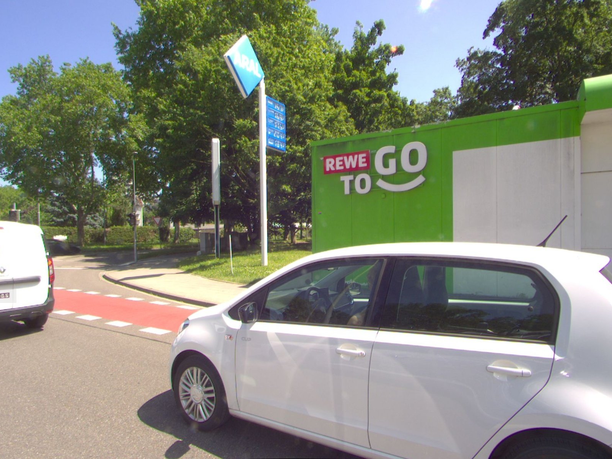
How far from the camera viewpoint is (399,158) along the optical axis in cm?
913

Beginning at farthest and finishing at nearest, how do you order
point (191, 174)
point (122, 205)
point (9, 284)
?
1. point (122, 205)
2. point (191, 174)
3. point (9, 284)

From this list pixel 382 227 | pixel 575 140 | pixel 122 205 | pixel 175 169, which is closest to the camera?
pixel 575 140

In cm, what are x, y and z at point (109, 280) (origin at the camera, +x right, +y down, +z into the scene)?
(-732, 184, 1368)

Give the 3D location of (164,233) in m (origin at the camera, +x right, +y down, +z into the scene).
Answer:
(-24.63, 0.73, 64.59)

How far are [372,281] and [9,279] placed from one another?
5704 millimetres

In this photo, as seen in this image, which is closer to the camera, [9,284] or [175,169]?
[9,284]

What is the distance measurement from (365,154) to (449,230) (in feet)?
8.74

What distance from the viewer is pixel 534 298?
9.17 ft

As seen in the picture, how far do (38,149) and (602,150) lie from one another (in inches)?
1600

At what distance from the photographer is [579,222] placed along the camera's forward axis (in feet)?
24.3

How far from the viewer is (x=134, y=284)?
37.6 ft

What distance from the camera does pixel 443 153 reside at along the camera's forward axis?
8603mm

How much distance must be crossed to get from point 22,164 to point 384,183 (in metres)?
45.8

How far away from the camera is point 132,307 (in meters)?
8.18

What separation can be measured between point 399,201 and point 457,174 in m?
1.37

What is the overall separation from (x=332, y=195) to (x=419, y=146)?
2475 mm

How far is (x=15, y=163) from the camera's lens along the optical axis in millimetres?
36720

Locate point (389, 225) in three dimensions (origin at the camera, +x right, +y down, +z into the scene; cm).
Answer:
(205, -11, 925)

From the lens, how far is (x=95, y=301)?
8862 mm

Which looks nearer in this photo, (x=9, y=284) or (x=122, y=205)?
(x=9, y=284)

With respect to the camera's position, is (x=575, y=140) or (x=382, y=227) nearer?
(x=575, y=140)

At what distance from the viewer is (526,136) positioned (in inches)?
308
